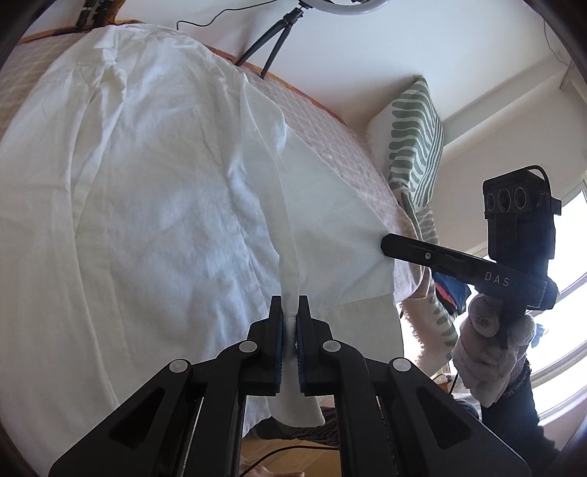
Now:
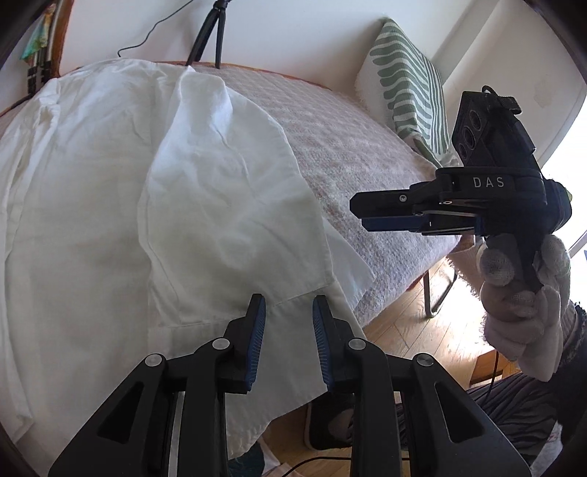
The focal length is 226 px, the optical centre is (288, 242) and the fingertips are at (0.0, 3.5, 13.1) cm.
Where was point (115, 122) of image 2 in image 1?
[183, 119]
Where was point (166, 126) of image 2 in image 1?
[236, 149]
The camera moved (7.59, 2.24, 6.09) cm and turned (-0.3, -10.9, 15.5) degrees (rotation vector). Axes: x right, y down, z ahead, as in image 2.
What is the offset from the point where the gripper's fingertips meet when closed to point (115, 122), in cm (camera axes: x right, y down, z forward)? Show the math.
In image 1: (183, 119)
Lens distortion: too large to triangulate
Depth ~ 15.8 cm
Right of the camera ~ -18.2 cm
Down from the camera ~ -12.7 cm
Offset = (right, down, depth) - fingertips = (-18.2, -12.7, 15.8) - (0.0, 3.5, 13.1) = (-18.2, -16.2, 2.7) cm
Between the fingers? no
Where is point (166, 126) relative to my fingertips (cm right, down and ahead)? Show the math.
In image 1: (236, 149)
Lens distortion: too large to triangulate
Depth ~ 16.4 cm
Right of the camera ~ -11.1 cm
Down from the camera ~ -10.6 cm
Offset = (right, down, depth) - fingertips = (-11.1, -10.6, 16.4) - (0.0, 3.5, 13.1) = (-11.1, -14.1, 3.3) cm
Between the fingers? no
